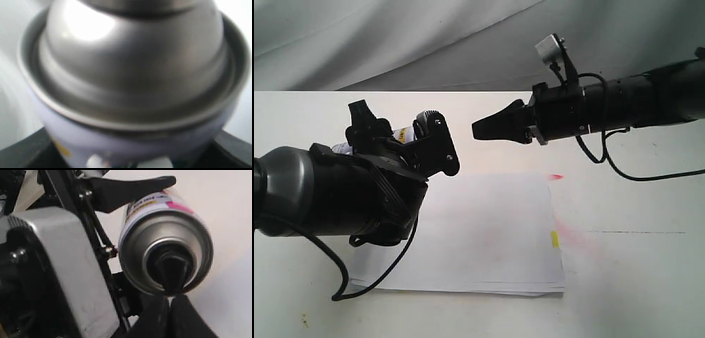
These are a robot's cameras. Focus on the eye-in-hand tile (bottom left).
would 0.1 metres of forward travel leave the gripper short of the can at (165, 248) No.
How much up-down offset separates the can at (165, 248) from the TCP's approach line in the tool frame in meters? Up: 0.013 metres.
